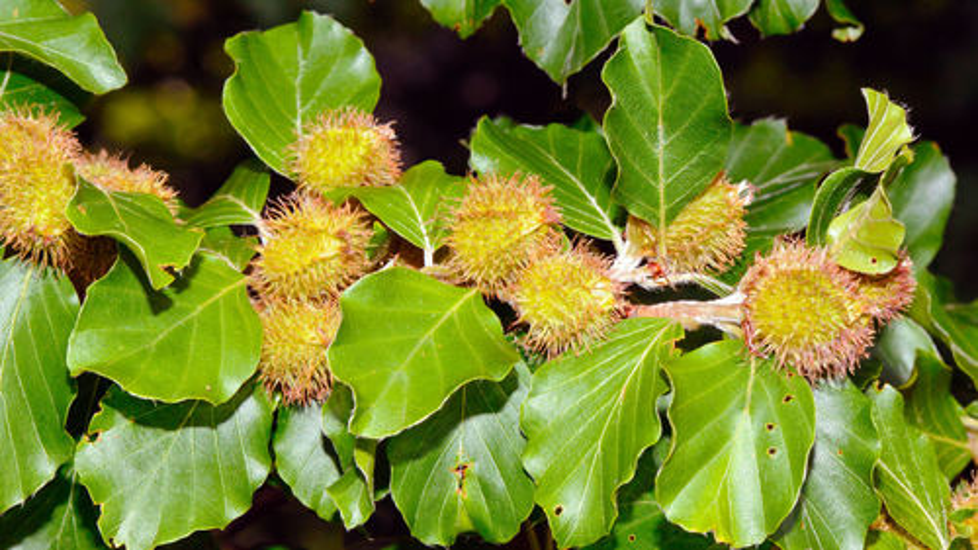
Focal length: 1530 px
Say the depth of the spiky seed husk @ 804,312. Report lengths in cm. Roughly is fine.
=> 29 cm
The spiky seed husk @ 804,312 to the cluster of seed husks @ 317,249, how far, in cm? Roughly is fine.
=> 9 cm
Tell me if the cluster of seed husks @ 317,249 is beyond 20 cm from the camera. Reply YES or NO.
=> YES
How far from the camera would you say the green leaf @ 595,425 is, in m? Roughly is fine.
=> 0.30 m
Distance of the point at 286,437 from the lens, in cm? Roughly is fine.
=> 31 cm
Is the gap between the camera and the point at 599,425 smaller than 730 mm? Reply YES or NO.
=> YES
